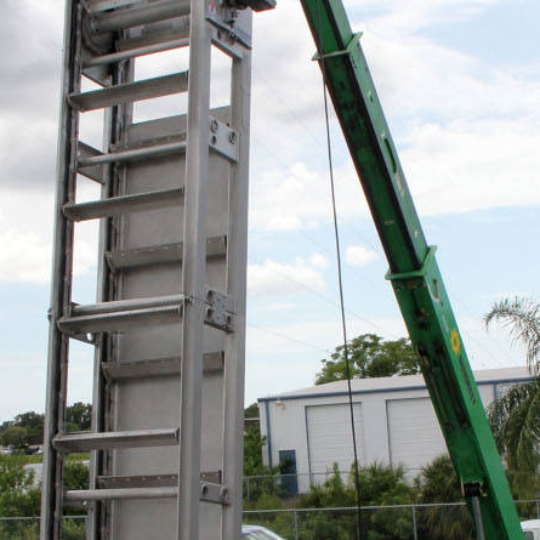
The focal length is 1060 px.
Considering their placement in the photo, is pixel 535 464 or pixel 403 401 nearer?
pixel 535 464

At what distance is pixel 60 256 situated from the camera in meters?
5.39

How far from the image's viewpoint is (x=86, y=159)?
18.2 feet

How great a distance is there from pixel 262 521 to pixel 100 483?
25.9m

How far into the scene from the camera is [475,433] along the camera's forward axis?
9365mm

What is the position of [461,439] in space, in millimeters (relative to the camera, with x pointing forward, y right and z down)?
(9399, 1712, 1516)

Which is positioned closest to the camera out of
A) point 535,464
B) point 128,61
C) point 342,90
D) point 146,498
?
point 146,498

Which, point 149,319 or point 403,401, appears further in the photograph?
point 403,401

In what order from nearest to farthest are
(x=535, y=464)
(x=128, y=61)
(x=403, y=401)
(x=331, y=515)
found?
(x=128, y=61), (x=535, y=464), (x=331, y=515), (x=403, y=401)

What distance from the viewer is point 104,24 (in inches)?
225

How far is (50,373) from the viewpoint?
5.24 meters

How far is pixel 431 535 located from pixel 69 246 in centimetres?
2351

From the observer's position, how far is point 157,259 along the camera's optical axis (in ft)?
17.9

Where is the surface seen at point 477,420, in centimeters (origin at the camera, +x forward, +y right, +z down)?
(947, 186, 135)

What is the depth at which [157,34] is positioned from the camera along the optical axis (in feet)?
18.7

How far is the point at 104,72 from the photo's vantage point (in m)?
5.82

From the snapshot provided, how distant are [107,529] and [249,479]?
33.9 m

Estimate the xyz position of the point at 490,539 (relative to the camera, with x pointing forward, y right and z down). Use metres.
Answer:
(9.63, 2.03, 2.48)

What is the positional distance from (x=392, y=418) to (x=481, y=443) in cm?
3974

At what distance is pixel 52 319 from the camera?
5.32 metres

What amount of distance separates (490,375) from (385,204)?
136ft

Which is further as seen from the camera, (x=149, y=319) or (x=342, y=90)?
(x=342, y=90)

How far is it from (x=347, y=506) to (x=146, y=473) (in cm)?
2605
